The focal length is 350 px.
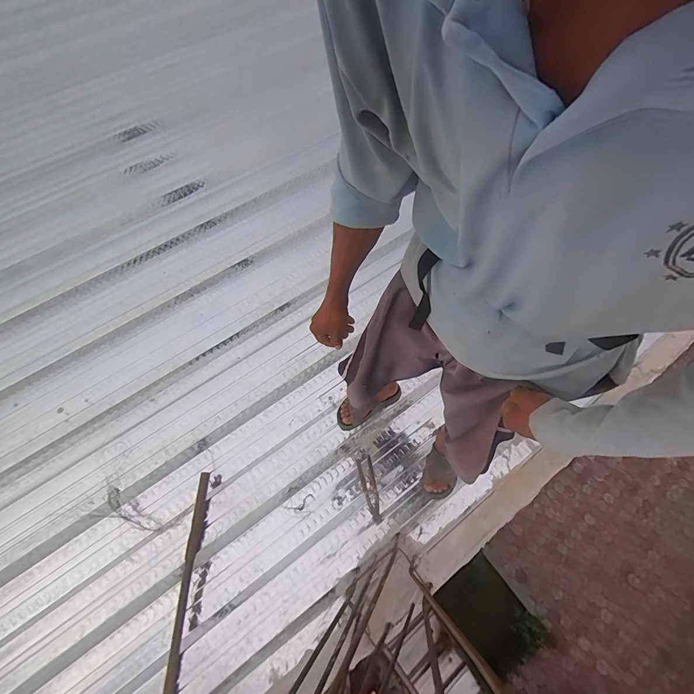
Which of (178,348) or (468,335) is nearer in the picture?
(468,335)

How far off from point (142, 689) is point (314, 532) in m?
0.68

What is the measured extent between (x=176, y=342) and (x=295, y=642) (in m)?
1.23

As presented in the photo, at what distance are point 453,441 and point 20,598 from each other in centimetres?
162.6

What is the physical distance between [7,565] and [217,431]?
83.9 centimetres

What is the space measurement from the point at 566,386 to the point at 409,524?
0.90 meters

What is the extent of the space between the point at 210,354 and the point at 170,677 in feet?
3.65

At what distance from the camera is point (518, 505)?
1.24m

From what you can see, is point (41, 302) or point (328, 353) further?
point (41, 302)

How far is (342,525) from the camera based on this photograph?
4.006ft

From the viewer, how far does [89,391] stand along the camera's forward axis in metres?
1.52

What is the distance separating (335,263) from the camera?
1.903 feet

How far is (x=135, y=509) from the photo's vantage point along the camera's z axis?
1.33m

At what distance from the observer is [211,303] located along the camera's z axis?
1.69 m

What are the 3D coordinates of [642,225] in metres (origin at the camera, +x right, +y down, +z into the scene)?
(0.161, -0.066, 0.192)

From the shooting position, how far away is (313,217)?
1.81m

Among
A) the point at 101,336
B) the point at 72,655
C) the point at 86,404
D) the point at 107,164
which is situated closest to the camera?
the point at 72,655

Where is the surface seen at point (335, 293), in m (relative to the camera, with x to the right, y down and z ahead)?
(-0.021, -0.093, 0.615)

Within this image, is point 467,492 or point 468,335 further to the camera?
point 467,492

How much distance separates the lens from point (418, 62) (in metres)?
0.22

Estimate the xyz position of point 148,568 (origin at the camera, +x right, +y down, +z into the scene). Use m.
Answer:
(-0.680, 0.758, 1.203)

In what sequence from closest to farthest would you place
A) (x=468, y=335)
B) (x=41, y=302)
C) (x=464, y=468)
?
1. (x=468, y=335)
2. (x=464, y=468)
3. (x=41, y=302)

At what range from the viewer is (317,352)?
4.845 feet
